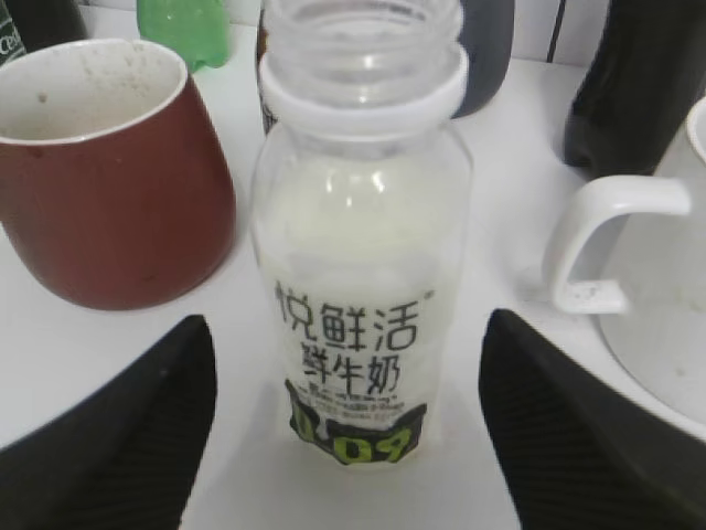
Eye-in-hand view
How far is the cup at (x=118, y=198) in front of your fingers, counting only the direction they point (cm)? Approximately 7.6 cm.
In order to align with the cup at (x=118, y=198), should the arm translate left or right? I'd say left.
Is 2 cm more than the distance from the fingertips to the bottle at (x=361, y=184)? No.
